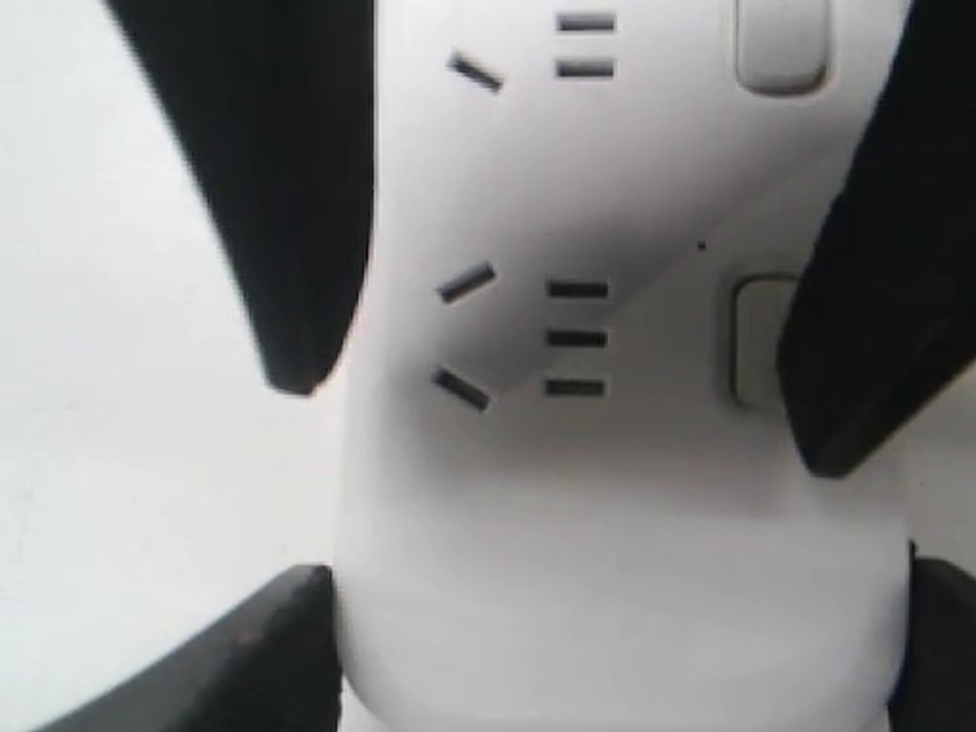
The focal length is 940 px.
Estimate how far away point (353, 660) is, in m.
0.10
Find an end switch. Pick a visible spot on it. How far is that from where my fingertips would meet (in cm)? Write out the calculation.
Where the fingertips would meet: pixel (622, 668), depth ≈ 12.0 cm
End switch: pixel (750, 342), depth ≈ 11.4 cm
Forward = object depth - fingertip depth = 11.4 - 12.0 = -0.6 cm
Right of the fingertips ≈ 1.5 cm
Down from the fingertips ≈ -4.1 cm
Total distance = √(forward² + right² + down²) = √((-0.6)² + 1.5² + (-4.1)²) = 4.4 cm
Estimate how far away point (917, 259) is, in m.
0.08
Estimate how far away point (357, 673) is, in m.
0.10
